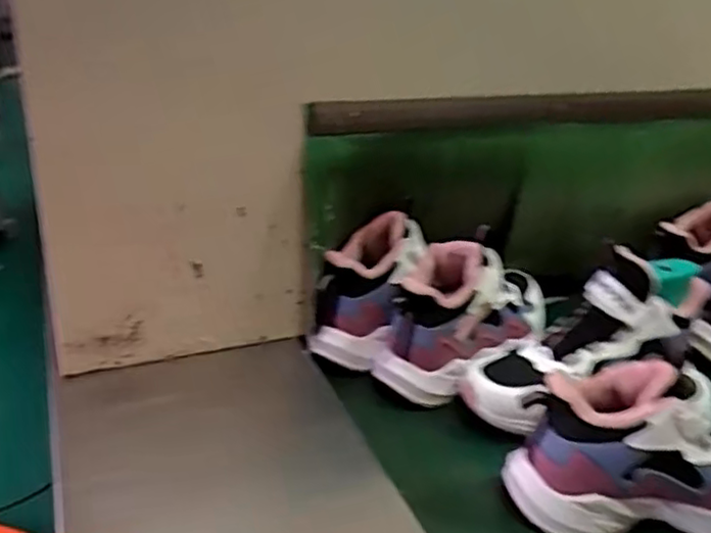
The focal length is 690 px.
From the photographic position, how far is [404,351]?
636mm

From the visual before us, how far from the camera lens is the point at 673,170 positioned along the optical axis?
800 millimetres

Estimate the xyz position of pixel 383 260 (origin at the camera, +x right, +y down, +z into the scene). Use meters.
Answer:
(0.028, -0.006, 0.682)

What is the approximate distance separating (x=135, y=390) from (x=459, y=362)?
299mm

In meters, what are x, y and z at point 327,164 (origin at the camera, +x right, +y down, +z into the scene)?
(-0.026, -0.094, 0.635)

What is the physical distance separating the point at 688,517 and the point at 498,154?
36.5 cm

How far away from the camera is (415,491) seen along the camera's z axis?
0.561 m

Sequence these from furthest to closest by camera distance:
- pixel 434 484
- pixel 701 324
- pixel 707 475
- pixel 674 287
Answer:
1. pixel 701 324
2. pixel 674 287
3. pixel 434 484
4. pixel 707 475

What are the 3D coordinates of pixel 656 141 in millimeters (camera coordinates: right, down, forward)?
(335, -140, 773)

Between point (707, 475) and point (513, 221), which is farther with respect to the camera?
point (513, 221)

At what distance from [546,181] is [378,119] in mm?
212

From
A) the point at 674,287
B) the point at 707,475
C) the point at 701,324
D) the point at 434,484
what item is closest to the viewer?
the point at 707,475

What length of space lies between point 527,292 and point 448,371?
0.543 ft

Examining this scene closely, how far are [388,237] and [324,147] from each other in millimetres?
115

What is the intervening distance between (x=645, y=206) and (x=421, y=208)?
0.947 feet

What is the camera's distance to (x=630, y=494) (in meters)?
0.524

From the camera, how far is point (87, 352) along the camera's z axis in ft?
2.010

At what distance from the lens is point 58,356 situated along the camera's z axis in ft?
1.979

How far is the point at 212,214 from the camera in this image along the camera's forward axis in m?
0.615

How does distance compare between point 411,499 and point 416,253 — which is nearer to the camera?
point 411,499

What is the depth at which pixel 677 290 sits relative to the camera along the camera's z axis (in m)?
0.653

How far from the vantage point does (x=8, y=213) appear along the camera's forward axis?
237.2cm
